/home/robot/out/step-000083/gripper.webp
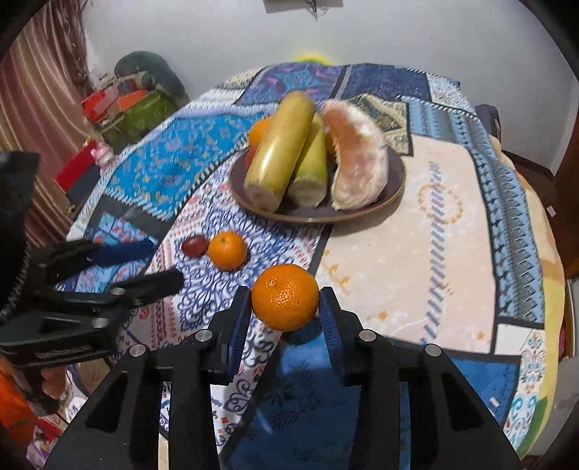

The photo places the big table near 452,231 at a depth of 0.166 metres.
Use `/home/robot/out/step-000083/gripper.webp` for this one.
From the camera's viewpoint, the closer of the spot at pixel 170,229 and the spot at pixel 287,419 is the spot at pixel 287,419.
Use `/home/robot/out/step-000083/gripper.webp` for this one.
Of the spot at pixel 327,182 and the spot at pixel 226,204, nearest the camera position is the spot at pixel 327,182.
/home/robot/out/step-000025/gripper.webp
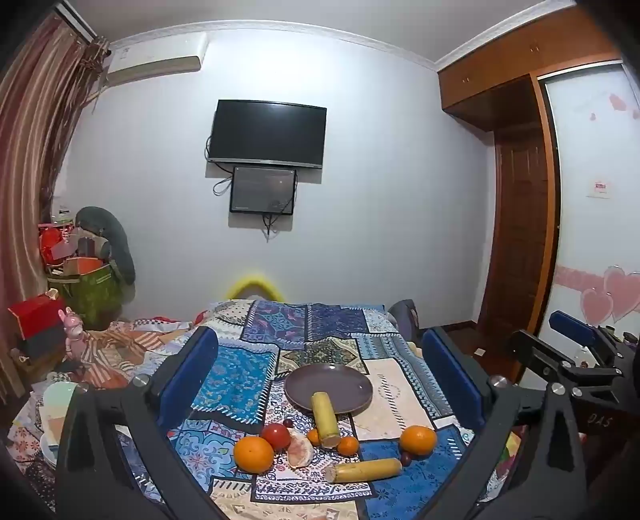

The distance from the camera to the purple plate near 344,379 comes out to 0.533 metres.
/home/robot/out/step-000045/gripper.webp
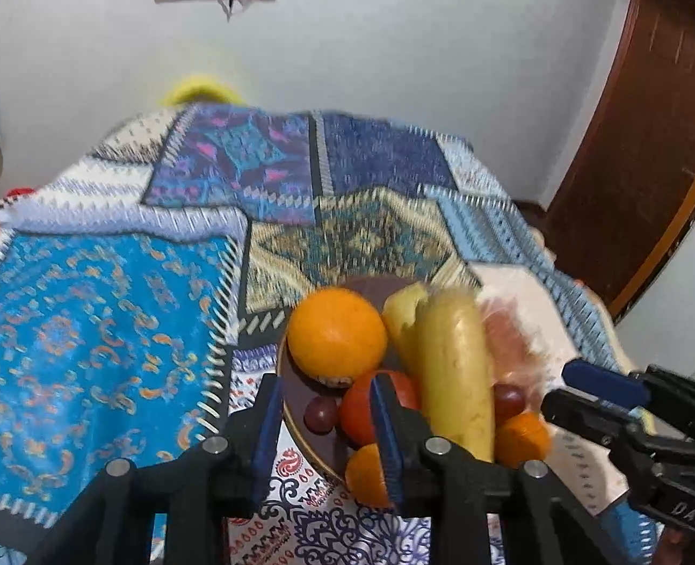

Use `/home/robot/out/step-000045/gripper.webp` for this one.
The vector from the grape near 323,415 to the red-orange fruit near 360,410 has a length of 0.024 metres.
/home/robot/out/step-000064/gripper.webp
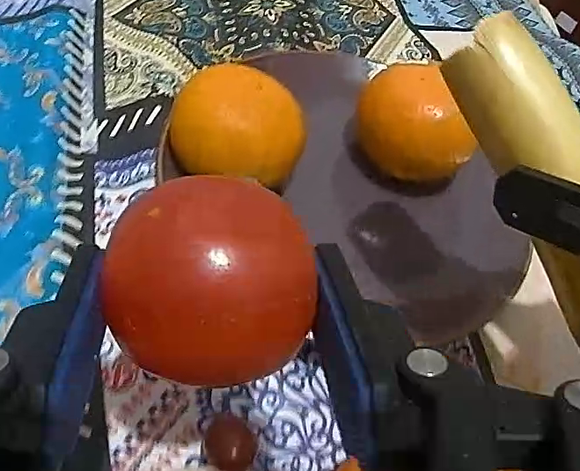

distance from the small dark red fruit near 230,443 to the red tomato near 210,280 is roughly 0.111 metres
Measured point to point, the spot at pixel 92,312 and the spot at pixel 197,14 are 0.292 metres apart.
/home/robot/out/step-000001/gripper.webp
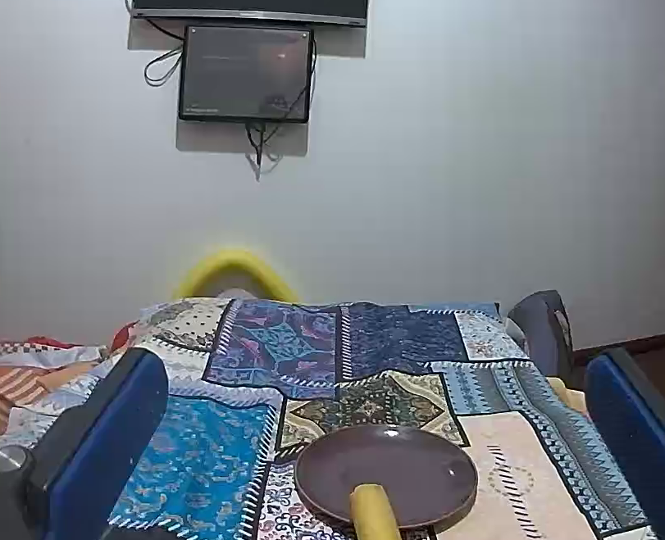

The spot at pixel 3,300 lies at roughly 1.503 metres from the camera.
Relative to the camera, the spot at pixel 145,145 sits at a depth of 1.461 metres.
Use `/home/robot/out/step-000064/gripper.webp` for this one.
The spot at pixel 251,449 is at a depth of 0.186 metres.
